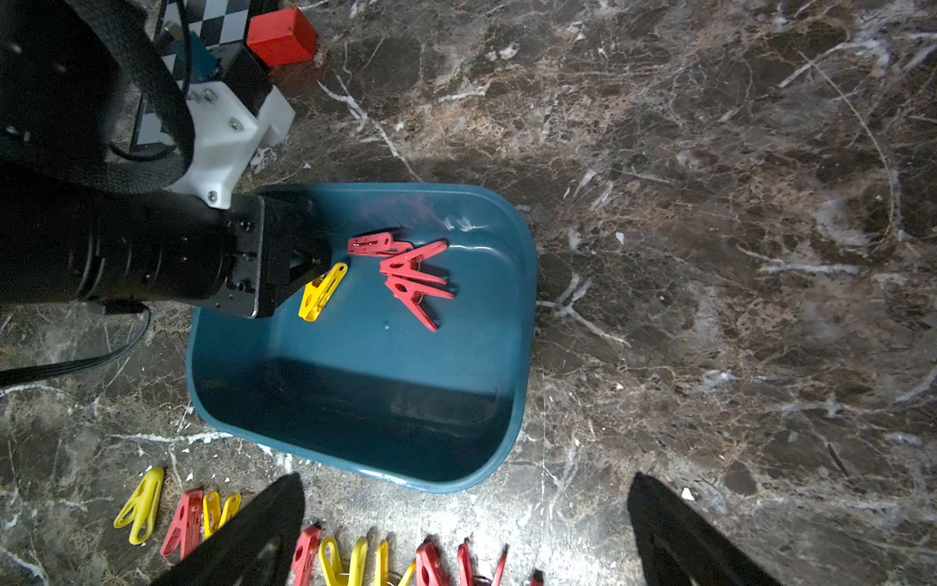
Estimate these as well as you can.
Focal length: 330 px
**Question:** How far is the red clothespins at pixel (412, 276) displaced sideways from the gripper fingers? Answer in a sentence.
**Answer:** The TCP must translate sideways to align with the red clothespins at pixel (412, 276), by 4.2 cm left.

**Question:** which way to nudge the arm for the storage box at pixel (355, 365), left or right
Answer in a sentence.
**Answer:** To reach the storage box at pixel (355, 365), the hand has to go left.

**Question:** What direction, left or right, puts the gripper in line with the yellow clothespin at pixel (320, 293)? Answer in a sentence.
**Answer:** Aligning the TCP with the yellow clothespin at pixel (320, 293) requires a shift to the left.

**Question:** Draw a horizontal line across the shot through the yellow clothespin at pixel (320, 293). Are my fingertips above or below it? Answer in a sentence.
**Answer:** The fingertips appear below the yellow clothespin at pixel (320, 293) in the shot.

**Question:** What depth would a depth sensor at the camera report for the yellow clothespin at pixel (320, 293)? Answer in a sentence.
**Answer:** Looking through the camera, the yellow clothespin at pixel (320, 293) is about 27.5 cm away.

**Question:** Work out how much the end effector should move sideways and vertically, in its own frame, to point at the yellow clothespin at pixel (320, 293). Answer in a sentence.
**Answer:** Aligning the claw with the yellow clothespin at pixel (320, 293) in gripper coordinates takes 12.2 cm left and 3.0 cm down.

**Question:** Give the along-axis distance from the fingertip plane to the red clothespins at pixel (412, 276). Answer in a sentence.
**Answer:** The gripper's remaining advance to be level with the red clothespins at pixel (412, 276) is 17.5 cm.

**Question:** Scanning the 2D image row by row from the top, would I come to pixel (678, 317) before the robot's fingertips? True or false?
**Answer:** True.

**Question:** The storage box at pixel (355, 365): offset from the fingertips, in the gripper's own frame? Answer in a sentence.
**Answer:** In the end effector's own frame, reaching the storage box at pixel (355, 365) takes a move of 9.1 cm left, 7.8 cm down and 15.8 cm forward.

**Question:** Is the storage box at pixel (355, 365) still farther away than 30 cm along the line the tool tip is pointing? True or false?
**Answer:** False

